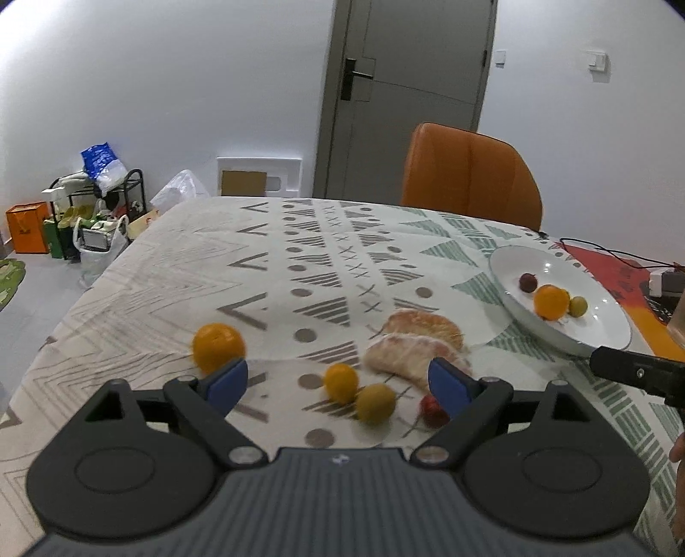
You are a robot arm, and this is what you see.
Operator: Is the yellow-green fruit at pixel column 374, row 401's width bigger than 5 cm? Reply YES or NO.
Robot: NO.
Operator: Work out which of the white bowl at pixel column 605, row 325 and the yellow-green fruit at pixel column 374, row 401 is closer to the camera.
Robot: The yellow-green fruit.
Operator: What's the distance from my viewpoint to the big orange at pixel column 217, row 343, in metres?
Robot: Roughly 0.199 m.
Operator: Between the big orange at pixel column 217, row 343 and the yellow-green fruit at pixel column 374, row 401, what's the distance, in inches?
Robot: Roughly 4.3 in.
